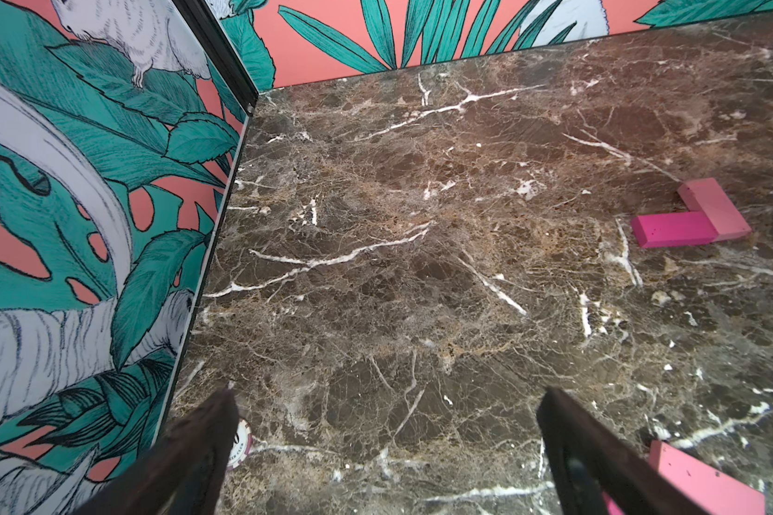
Prompt: In this wrist-cam shot, is the pale pink block near [702, 194] on the left or the right side of the fingers? Use a full sentence.
Response: Relative to the gripper, the pale pink block near [702, 194] is on the right.

Prompt: How far in front of the end effector tip, along its axis, is the pale pink block near [702, 194]? Use a full sentence.
Response: The approach depth from the fingertips to the pale pink block near [702, 194] is about 23.9 centimetres.

